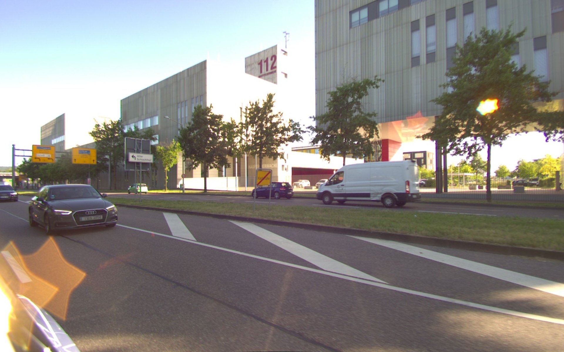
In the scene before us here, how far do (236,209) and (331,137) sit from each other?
1412 centimetres

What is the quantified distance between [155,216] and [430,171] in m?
12.8

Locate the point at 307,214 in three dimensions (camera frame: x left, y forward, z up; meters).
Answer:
(-1.01, 9.72, -1.29)

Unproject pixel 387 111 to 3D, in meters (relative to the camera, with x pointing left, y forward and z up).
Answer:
(-10.90, 29.16, 6.14)

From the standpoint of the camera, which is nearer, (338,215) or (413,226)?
(413,226)

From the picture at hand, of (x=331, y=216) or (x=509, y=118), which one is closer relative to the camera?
(x=331, y=216)

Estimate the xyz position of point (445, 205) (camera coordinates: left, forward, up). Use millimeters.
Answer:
(-9710, 16952, -1737)

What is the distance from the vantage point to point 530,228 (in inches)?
259

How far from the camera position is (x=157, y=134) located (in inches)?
2377

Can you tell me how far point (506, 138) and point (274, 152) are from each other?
2098 cm

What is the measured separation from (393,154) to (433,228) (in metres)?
37.9

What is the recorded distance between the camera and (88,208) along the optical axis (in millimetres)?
9399

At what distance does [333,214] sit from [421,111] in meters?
21.6

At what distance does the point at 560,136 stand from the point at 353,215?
16952 millimetres

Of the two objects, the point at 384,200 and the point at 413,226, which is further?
the point at 384,200

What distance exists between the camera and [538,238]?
548 cm

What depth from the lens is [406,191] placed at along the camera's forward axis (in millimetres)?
14710

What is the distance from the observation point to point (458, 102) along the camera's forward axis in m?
17.7

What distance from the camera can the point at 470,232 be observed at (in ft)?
20.2

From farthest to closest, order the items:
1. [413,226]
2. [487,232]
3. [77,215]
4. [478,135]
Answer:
[478,135] → [77,215] → [413,226] → [487,232]

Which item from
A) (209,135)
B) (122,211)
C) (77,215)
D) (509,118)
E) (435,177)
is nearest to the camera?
(77,215)

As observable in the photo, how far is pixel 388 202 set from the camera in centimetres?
1534

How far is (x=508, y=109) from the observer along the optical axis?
55.2 ft
